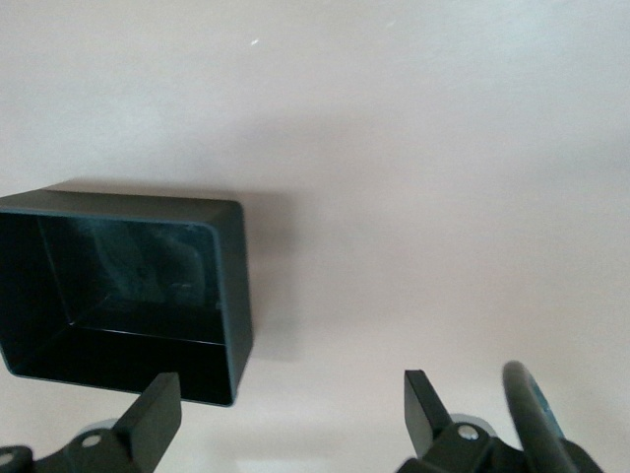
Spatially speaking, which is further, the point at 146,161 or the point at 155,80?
the point at 146,161

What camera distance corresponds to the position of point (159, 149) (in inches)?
18.08

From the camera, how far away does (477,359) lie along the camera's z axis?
49.9cm

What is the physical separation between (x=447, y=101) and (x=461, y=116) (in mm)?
21

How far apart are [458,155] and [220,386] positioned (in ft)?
1.241

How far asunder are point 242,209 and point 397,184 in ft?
0.618

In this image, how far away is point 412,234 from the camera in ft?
1.475

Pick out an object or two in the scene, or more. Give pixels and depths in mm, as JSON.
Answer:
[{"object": "box", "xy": [236, 286], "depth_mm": 438}]

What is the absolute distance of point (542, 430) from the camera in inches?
3.82

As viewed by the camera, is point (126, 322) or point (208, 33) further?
point (126, 322)

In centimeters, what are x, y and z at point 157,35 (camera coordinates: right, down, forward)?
(-17.5, -22.0, 41.1)

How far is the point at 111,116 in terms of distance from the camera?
45.0cm

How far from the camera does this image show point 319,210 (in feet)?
1.506

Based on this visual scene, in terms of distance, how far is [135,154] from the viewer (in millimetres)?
464

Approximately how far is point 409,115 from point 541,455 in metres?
0.359

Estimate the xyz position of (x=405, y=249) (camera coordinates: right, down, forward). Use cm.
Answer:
(10.5, 1.4, 45.9)

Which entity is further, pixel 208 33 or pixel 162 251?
pixel 162 251

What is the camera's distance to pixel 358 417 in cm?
57.2
